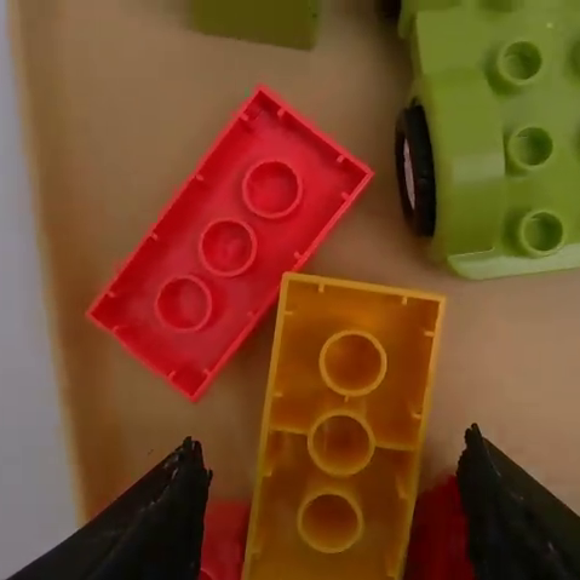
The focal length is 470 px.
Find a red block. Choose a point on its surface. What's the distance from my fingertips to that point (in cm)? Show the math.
Where the fingertips would meet: pixel (325, 466), depth ≈ 9.5 cm
Red block: pixel (273, 187), depth ≈ 10.4 cm
Forward = object depth - fingertip depth = 10.4 - 9.5 = 0.9 cm
Right of the fingertips ≈ -1.1 cm
Down from the fingertips ≈ -5.8 cm
Distance = √(forward² + right² + down²) = √(0.9² + (-1.1)² + (-5.8)²) = 6.0 cm
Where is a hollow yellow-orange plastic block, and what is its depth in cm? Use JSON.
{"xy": [354, 351], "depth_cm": 9.5}
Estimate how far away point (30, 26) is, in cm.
11.7
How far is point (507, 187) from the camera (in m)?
0.089
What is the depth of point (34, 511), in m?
0.127
